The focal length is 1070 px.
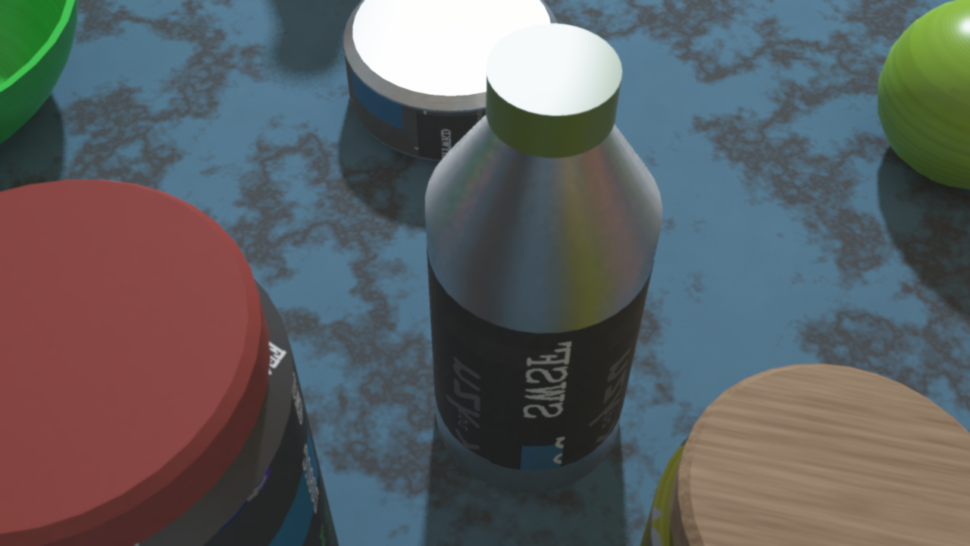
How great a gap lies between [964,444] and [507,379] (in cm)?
11.4

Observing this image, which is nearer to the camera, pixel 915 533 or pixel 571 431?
pixel 915 533

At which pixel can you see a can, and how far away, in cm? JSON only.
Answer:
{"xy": [427, 66], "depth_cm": 40.1}

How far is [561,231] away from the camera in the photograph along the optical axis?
0.807 ft

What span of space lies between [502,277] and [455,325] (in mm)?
31

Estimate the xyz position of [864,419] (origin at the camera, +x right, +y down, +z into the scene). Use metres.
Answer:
(0.076, 0.029, 0.214)

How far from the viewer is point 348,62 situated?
16.14 inches

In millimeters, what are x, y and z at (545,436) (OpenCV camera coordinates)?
(17, 47, 304)

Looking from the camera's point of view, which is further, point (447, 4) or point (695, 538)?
point (447, 4)

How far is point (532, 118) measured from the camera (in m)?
0.228

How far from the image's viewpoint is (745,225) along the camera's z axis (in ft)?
1.314

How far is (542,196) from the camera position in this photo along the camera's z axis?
0.797 feet

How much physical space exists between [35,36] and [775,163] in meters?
0.306

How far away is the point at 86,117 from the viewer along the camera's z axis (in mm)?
433

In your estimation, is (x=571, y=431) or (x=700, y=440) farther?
(x=571, y=431)

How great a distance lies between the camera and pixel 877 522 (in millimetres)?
201

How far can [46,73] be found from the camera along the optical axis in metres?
0.388

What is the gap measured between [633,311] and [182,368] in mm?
131
